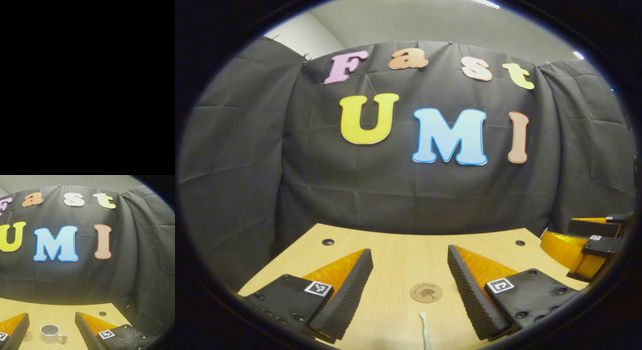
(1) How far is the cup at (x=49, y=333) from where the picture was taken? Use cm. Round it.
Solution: 28 cm
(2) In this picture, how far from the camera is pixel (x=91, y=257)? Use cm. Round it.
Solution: 75 cm
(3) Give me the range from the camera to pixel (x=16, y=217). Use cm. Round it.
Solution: 57 cm
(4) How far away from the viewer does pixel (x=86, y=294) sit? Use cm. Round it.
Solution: 76 cm
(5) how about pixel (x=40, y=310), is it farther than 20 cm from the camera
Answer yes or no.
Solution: yes
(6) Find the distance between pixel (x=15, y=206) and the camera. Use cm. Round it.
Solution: 55 cm
